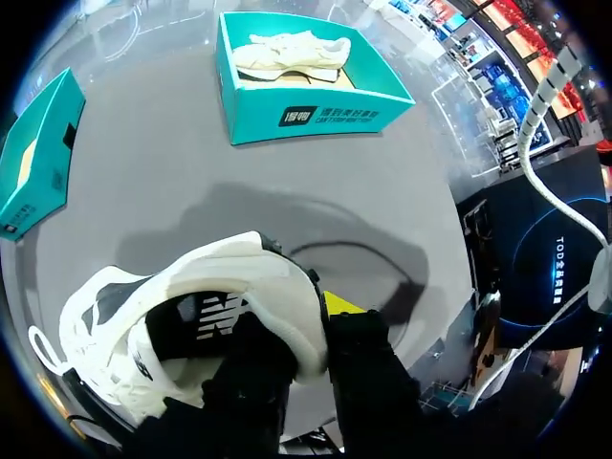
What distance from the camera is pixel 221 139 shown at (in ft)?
1.067

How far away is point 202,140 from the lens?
12.25 inches

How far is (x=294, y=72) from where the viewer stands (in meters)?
0.413

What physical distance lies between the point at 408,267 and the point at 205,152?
1.605ft

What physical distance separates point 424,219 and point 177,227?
1.814 feet

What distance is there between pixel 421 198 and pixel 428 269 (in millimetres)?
191

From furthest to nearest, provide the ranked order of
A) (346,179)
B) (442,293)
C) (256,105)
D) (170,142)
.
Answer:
1. (442,293)
2. (346,179)
3. (170,142)
4. (256,105)

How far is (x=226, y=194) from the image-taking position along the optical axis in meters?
0.313

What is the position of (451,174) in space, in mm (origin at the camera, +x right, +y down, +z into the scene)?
(1737, -559, 2010)

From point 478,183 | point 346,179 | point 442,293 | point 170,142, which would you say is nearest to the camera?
point 170,142

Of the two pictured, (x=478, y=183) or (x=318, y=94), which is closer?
(x=318, y=94)

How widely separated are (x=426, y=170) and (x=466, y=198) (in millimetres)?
2285

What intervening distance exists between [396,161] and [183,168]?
48.5 centimetres

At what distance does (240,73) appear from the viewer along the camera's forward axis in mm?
344

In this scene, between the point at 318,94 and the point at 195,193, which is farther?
the point at 195,193

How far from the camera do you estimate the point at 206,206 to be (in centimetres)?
29.7

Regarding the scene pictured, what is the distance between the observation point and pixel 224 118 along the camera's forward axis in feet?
1.096

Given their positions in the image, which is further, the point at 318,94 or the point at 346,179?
the point at 346,179

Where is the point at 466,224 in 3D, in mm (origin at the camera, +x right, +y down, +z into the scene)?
(1839, 50, 1881)

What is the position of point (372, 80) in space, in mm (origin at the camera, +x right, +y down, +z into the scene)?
(160, -360, 417)

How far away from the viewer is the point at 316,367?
0.241 ft

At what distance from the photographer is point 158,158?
274 millimetres

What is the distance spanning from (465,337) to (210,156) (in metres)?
2.892
